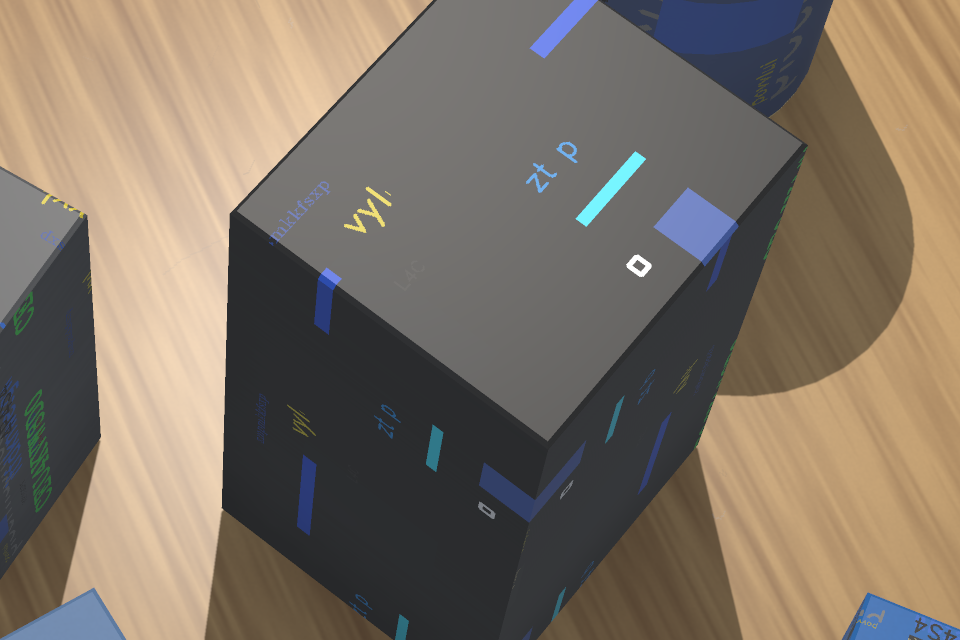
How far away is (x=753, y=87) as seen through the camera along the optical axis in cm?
63.5

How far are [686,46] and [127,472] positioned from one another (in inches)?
5.50

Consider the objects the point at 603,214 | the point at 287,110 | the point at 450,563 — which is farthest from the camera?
the point at 287,110

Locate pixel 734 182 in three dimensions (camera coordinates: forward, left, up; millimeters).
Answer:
(508, -42, 23)

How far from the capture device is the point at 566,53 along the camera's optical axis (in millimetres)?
517

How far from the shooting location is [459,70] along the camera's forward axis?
0.513m

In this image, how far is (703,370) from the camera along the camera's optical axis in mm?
570

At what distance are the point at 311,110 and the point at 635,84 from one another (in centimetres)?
15.0

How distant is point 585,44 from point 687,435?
0.370 feet

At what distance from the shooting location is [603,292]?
0.497 metres

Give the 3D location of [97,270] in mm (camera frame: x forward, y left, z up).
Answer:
(631, 78, 10)

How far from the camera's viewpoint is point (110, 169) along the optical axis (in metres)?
0.642

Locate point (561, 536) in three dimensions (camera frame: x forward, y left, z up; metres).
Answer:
(0.550, -0.015, -0.039)

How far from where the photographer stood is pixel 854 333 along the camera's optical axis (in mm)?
640

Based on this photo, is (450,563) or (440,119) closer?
(440,119)

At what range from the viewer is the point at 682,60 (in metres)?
0.518

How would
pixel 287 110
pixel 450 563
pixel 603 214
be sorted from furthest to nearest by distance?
pixel 287 110 → pixel 450 563 → pixel 603 214

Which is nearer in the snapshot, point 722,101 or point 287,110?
point 722,101

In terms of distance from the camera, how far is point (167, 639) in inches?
23.53

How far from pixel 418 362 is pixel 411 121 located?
0.139 ft

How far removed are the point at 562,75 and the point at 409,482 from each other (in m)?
0.076

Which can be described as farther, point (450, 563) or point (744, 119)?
point (450, 563)
